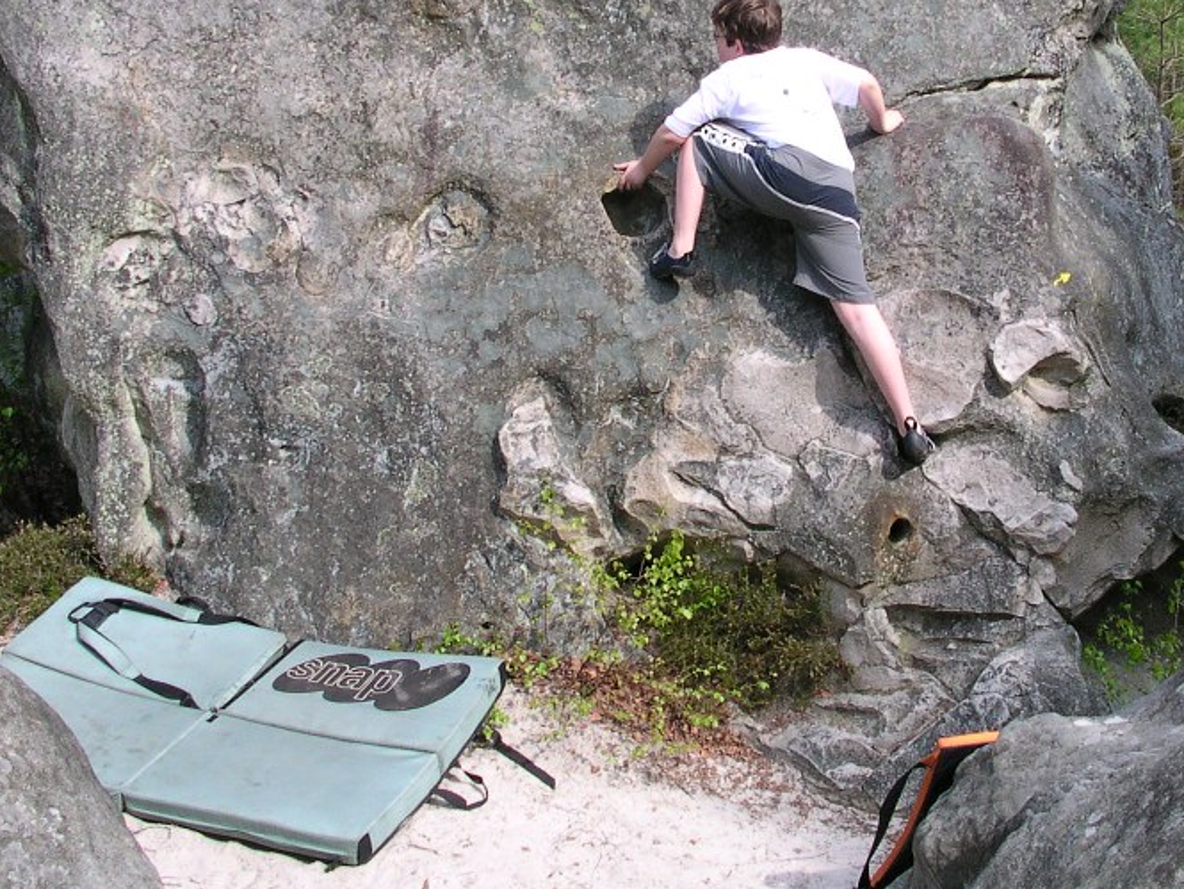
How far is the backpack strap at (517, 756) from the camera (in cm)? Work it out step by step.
Edges: (482, 731), (553, 790)
Physical span ≈ 24.9 cm
Span in pixels = √((553 − 482)² + (790 − 731)²) = 92 px
Focal length ≈ 1950 px
Depth = focal length × physical span ÷ span in pixels = 1950 × 24.9 ÷ 92 = 527.8 cm
